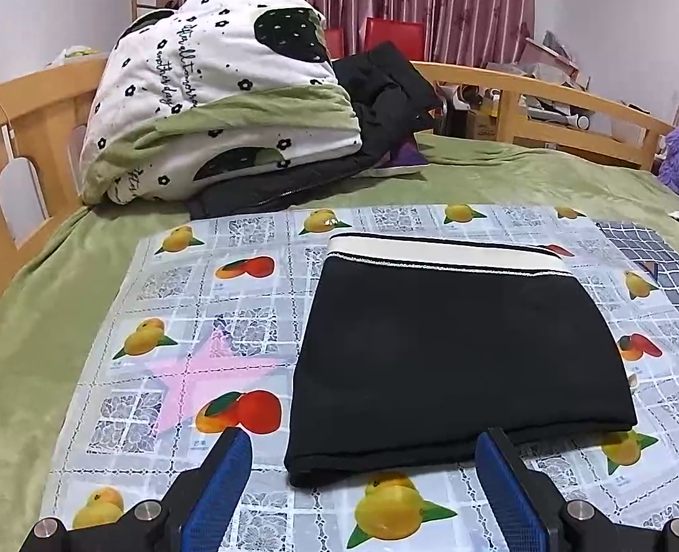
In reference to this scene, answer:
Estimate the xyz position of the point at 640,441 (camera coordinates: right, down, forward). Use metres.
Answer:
(0.307, 0.156, 0.272)

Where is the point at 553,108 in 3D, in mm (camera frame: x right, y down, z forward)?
(1230, -1049, 1868)

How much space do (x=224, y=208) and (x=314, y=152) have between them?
20.0 centimetres

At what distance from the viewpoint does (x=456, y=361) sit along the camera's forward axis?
326mm

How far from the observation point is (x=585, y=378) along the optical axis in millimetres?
298

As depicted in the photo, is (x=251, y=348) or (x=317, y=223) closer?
(x=251, y=348)

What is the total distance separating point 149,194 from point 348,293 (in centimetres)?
56.2

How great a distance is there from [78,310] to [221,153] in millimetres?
377

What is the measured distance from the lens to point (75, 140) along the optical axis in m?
0.739

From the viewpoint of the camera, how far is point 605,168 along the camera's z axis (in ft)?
3.482

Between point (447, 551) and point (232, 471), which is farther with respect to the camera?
point (447, 551)

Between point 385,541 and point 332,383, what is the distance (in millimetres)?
140

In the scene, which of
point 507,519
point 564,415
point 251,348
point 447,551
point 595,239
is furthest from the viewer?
point 595,239

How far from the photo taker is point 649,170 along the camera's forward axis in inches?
43.97

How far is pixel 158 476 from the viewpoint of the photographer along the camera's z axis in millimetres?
269

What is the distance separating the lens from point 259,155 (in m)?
0.690

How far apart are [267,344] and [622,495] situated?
39.5 cm

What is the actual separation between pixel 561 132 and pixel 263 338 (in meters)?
1.233

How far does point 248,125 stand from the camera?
0.651 meters

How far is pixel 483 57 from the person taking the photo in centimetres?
214.2

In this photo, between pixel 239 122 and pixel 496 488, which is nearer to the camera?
pixel 496 488

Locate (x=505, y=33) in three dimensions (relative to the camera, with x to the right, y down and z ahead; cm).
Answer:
(105.7, -169.0, 202.8)

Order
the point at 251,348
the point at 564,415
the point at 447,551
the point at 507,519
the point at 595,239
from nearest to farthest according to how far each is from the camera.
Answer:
the point at 507,519 < the point at 447,551 < the point at 564,415 < the point at 251,348 < the point at 595,239
